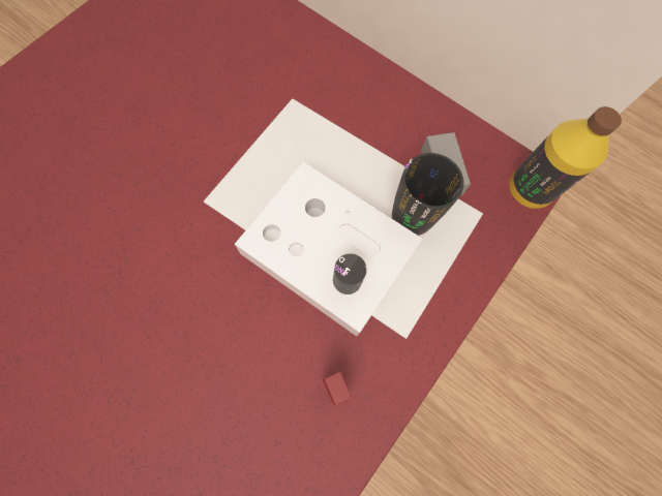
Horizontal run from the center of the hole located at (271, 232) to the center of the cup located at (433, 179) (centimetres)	20.4 centimetres
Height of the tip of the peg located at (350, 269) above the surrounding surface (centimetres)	5.4 centimetres
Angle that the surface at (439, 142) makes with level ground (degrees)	0°
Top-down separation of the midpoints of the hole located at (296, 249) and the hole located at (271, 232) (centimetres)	4.0 centimetres
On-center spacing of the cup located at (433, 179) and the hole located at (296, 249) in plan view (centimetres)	17.9 centimetres
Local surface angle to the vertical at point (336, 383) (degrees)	90°
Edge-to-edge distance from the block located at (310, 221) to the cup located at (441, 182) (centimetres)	0.7 centimetres
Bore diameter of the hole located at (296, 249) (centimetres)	2.0 centimetres
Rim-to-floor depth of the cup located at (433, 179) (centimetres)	10.8 centimetres
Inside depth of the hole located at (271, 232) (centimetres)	1.6 centimetres
